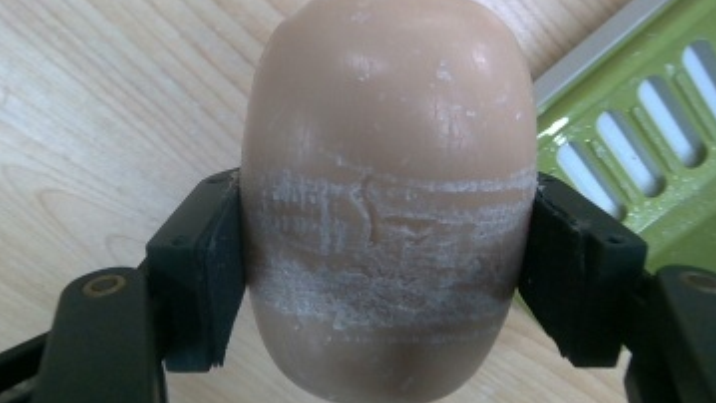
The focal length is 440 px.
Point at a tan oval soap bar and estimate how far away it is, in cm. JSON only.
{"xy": [389, 194], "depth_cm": 6.8}
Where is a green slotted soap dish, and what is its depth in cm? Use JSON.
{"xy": [673, 134], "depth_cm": 16.1}
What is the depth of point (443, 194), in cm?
6.8
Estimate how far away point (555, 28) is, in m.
0.15
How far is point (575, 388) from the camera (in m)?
0.20
